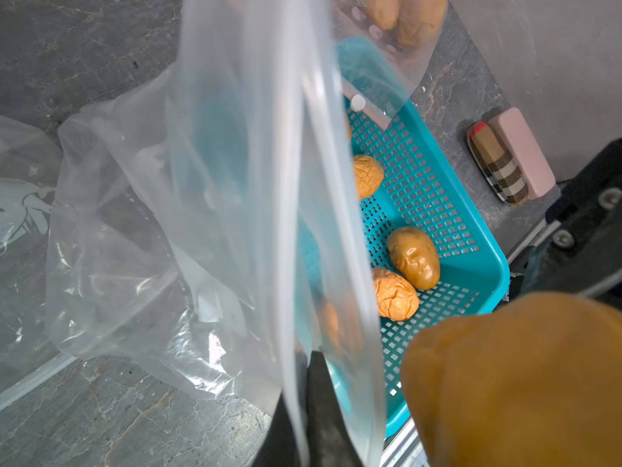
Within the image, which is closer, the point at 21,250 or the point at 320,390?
the point at 320,390

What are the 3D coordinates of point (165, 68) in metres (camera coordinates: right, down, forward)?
(-0.193, -0.205, 0.335)

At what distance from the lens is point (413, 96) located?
1.521ft

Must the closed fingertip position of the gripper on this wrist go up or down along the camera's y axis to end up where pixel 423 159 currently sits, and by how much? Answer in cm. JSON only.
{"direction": "up", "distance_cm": 13.6}

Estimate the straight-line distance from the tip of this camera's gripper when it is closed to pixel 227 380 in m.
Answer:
0.27

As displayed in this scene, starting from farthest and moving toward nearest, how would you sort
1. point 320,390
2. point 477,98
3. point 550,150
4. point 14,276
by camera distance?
point 550,150
point 477,98
point 14,276
point 320,390

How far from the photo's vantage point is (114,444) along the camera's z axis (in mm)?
279

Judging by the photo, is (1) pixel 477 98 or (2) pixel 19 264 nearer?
(2) pixel 19 264

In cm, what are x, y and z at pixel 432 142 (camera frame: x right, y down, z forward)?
(15.0, -10.6, 32.1)

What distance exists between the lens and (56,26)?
0.30 metres

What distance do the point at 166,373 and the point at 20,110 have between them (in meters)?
0.32

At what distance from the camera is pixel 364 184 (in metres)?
0.34

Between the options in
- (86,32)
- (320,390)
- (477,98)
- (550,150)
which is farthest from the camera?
(550,150)

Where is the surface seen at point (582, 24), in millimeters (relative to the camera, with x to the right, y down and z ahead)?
(476, -343, 448)

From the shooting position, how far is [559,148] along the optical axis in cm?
56.6

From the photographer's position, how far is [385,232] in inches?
15.86

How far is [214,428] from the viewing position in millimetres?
308

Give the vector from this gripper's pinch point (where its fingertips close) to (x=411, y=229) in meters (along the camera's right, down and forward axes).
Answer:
(0.142, -0.053, 0.272)

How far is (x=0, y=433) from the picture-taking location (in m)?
0.25

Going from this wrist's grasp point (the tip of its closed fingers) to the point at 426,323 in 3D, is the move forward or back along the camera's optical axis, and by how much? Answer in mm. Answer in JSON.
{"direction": "forward", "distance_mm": 238}

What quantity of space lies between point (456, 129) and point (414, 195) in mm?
214

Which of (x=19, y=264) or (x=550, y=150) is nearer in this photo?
(x=19, y=264)

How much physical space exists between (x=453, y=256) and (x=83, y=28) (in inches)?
22.01

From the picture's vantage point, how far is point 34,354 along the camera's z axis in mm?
266

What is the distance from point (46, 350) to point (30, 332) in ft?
0.07

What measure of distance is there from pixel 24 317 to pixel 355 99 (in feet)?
1.34

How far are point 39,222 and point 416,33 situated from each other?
566mm
